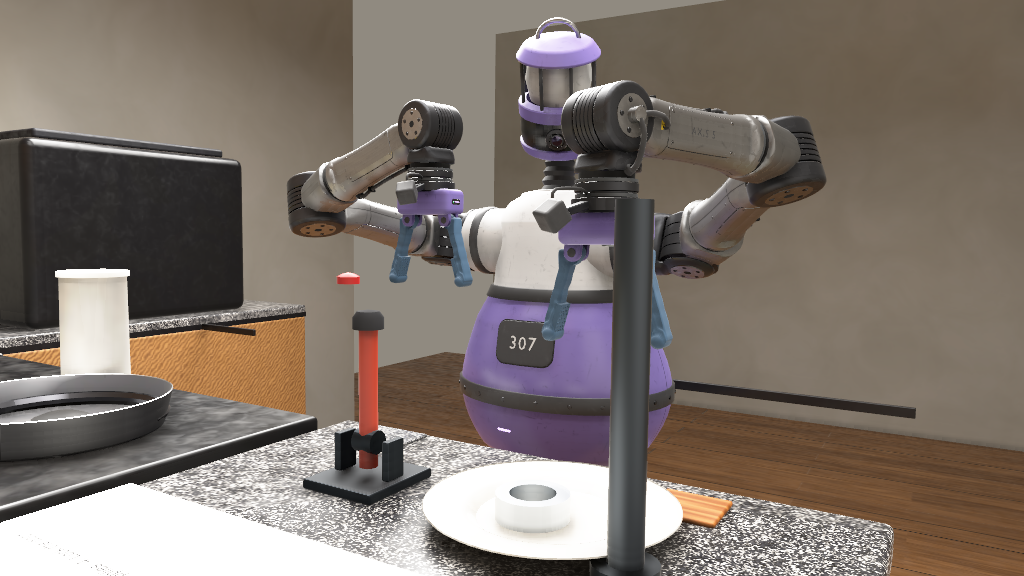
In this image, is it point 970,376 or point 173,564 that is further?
point 970,376

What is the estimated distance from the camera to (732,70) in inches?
186.09

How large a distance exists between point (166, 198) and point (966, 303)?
413.8 centimetres

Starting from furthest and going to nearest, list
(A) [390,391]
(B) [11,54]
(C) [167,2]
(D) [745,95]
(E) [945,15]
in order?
(A) [390,391] → (D) [745,95] → (E) [945,15] → (C) [167,2] → (B) [11,54]

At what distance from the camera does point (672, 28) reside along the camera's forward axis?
4910 millimetres

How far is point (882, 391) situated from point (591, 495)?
421.2 cm

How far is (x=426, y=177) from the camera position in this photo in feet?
3.26

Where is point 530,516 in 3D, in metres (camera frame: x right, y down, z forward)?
(0.018, 0.218, 0.695)

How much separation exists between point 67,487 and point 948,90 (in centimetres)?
465.8

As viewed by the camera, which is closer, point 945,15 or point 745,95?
point 945,15

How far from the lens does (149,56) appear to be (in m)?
3.13

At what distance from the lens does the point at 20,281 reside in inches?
78.43

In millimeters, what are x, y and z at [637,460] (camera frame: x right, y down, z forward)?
(103, 141, 594)

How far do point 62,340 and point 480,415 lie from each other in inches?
27.51

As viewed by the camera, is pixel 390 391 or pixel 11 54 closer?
pixel 11 54

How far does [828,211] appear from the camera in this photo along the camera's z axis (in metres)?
4.49

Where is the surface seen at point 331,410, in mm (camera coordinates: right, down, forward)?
(-1038, 704, 4181)

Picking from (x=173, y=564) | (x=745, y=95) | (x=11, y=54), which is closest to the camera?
(x=173, y=564)

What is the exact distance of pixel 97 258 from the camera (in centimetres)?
212.8

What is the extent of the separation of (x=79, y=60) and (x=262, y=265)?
48.12 inches

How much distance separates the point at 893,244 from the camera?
4.32 m

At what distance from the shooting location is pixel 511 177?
562.1cm

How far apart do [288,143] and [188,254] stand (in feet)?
5.14
